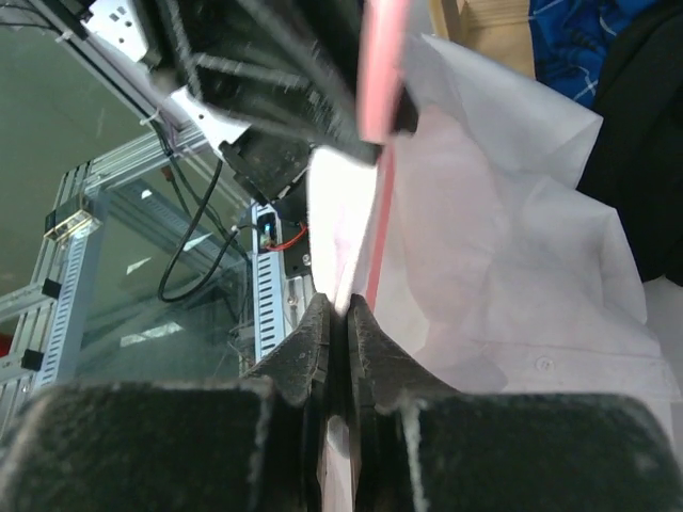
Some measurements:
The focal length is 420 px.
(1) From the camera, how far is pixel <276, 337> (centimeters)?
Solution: 49 centimetres.
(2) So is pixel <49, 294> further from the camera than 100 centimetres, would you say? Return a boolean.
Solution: False
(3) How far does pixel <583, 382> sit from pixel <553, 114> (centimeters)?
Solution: 22 centimetres.
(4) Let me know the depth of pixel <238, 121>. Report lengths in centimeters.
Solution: 18 centimetres.
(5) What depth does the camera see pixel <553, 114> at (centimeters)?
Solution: 36 centimetres.
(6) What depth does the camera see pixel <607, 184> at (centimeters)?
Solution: 35 centimetres.
